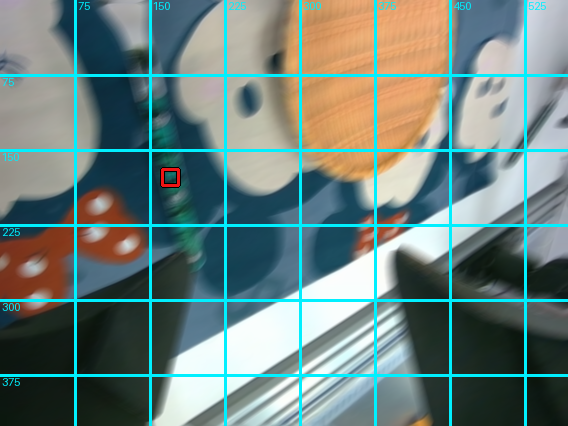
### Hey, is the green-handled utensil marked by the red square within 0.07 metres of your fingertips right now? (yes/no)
No.

